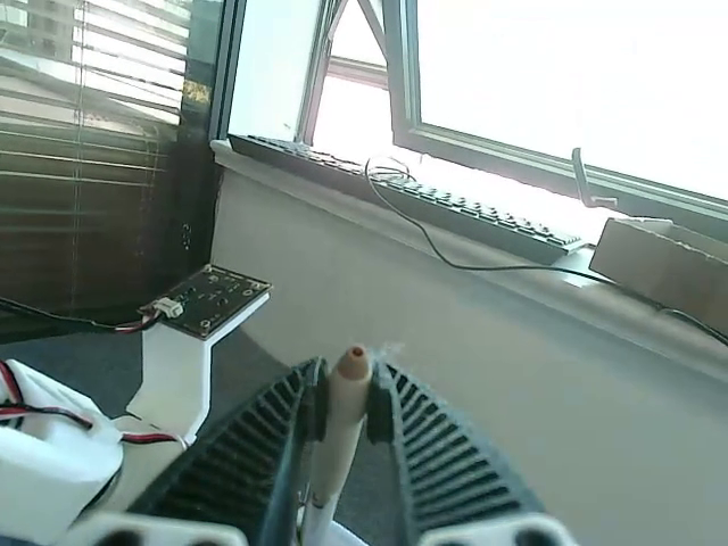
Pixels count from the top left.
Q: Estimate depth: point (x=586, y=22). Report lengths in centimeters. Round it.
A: Maybe 71 cm.
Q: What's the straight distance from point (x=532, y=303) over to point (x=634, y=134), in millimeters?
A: Straight line: 405 mm.
